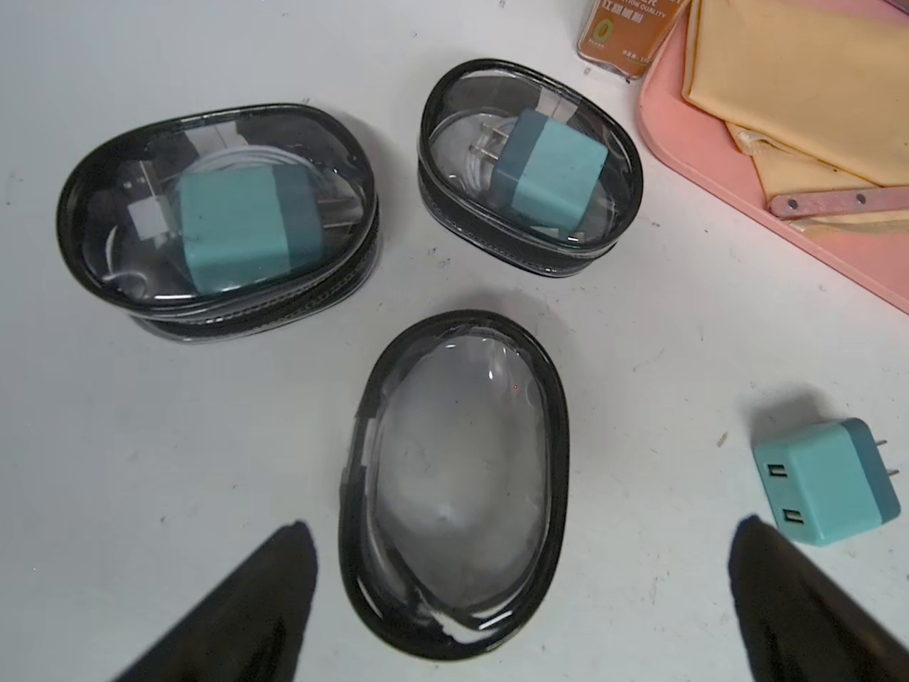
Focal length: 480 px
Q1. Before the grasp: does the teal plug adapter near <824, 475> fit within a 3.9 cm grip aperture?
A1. No

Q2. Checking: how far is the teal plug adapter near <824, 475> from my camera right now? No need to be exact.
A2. Its depth is about 20 cm.

